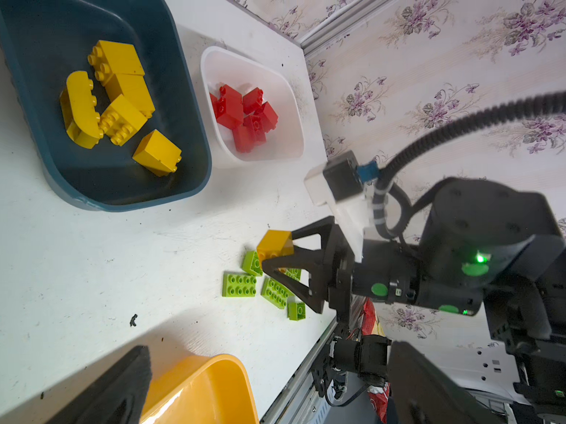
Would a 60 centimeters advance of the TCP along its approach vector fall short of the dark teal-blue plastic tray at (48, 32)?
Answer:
No.
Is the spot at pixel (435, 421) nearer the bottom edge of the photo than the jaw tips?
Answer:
Yes.
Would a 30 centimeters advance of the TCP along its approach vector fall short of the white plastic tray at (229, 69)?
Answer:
Yes.
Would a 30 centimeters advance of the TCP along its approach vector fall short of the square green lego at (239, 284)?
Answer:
No.
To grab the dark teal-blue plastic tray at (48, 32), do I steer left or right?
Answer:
Left.
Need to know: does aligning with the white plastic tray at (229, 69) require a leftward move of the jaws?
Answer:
Yes.
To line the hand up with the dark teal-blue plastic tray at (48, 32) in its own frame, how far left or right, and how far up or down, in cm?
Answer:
Left: 22.9 centimeters, then up: 13.2 centimeters.
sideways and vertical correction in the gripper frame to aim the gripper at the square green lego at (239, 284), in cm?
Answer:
Left: 5.4 centimeters, then down: 17.8 centimeters.
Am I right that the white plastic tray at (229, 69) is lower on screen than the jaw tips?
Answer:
No.
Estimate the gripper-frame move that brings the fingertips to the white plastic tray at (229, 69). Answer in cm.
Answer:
Left: 7.1 centimeters, then up: 10.8 centimeters, then forward: 40.2 centimeters.
